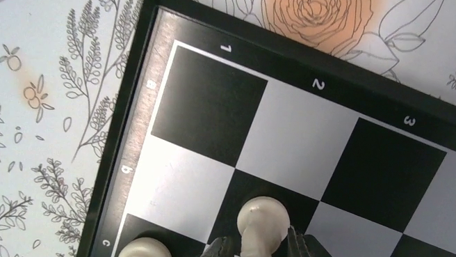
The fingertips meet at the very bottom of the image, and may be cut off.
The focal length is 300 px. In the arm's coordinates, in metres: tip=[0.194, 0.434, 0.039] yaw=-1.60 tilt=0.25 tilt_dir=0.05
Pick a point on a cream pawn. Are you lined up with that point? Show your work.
Cream pawn: pixel (263, 221)
Where the gripper would land: (267, 253)
Error right in the picture ≈ -0.001 m
Error up in the picture ≈ 0.009 m
Picture right, in the arm's axes = (cos(yaw), sin(yaw)) = (cos(-1.60), sin(-1.60)) = (-0.029, -1.000)
Picture up, in the arm's axes = (-sin(yaw), cos(yaw)) = (1.000, -0.029)
Move = error right × picture right + error up × picture up = -0.001 × (-0.029, -1.000) + 0.009 × (1.000, -0.029) = (0.009, 0.001) m
New position = tip + move = (0.194, 0.434) + (0.009, 0.001) = (0.203, 0.435) m
Distance to move = √(0.009² + 0.001²) = 0.009 m
Lined up (within 0.02 m)? 0.009 < 0.02, so yes
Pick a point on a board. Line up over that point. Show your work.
Board: pixel (126, 116)
Where the gripper would land: (267, 253)
Error right in the picture ≈ -0.048 m
Error up in the picture ≈ 0.043 m
Picture right, in the arm's axes = (cos(yaw), sin(yaw)) = (cos(-1.60), sin(-1.60)) = (-0.029, -1.000)
Picture up, in the arm's axes = (-sin(yaw), cos(yaw)) = (1.000, -0.029)
Move = error right × picture right + error up × picture up = -0.048 × (-0.029, -1.000) + 0.043 × (1.000, -0.029) = (0.044, 0.047) m
New position = tip + move = (0.194, 0.434) + (0.044, 0.047) = (0.238, 0.481) m
Distance to move = √(0.044² + 0.047²) = 0.064 m
Already lined up (within 0.02 m)? 0.064 ≥ 0.02, so no
